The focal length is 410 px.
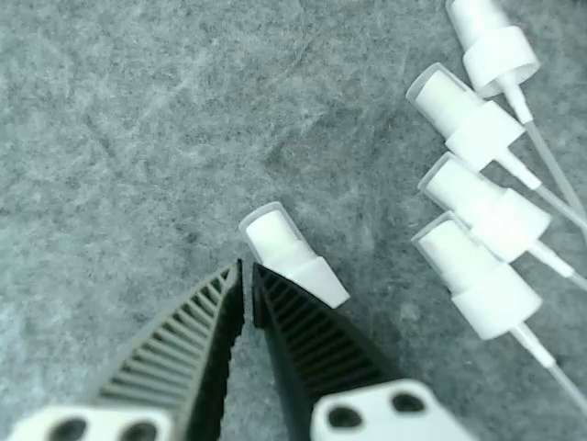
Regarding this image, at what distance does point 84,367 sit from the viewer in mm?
141

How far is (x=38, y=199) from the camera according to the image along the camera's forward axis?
0.510 ft

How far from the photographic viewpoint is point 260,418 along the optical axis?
13.8 centimetres

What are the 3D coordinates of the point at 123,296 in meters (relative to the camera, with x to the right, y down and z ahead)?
(-0.059, 0.026, 0.146)

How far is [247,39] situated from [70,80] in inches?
2.89

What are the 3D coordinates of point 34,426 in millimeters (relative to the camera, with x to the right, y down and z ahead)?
(-44, 35, 70)

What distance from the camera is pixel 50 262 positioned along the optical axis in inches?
5.89

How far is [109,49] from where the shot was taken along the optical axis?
171mm

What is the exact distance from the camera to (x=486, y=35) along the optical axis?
15.5 cm

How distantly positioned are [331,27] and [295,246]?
98mm

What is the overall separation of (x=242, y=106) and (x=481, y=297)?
111 mm

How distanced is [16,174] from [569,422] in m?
0.22

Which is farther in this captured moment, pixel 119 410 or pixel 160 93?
pixel 160 93

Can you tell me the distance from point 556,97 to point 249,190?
0.13m

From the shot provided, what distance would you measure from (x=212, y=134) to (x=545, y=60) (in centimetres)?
13.9

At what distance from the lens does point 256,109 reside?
0.537 ft

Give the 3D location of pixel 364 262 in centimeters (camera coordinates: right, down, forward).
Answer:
(2.6, 1.4, 14.9)

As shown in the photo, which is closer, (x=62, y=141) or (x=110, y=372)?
(x=110, y=372)

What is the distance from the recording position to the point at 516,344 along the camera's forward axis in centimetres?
14.4

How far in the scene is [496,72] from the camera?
5.95 inches
